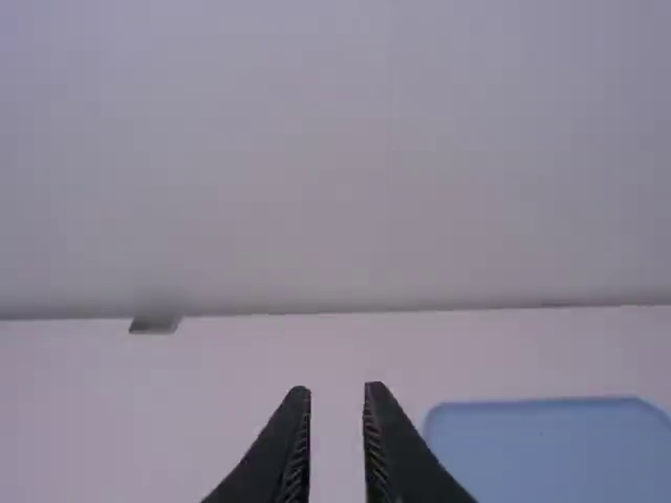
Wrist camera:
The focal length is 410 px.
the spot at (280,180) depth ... 50.3 cm
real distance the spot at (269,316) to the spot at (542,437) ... 37.1 cm
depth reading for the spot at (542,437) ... 44.0 cm
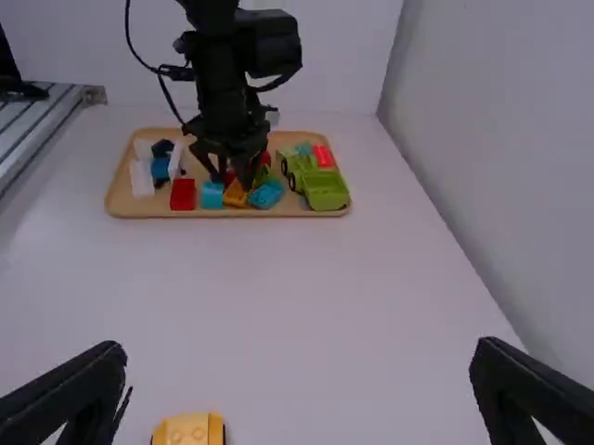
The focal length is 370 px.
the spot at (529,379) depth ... 7.2 cm
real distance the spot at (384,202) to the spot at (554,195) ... 25.2 cm
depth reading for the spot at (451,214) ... 61.9 cm
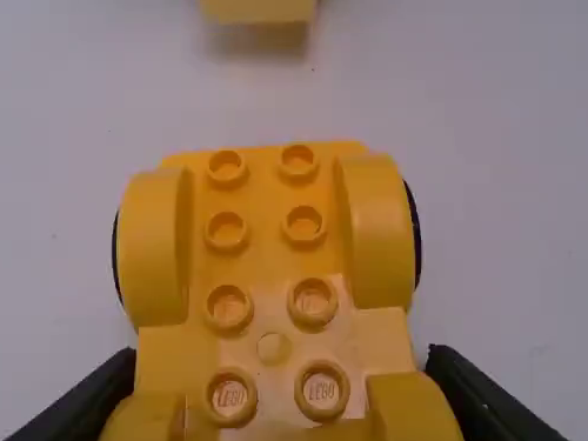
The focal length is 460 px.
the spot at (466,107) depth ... 13.8 cm
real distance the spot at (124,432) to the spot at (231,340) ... 2.3 cm
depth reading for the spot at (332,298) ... 8.5 cm
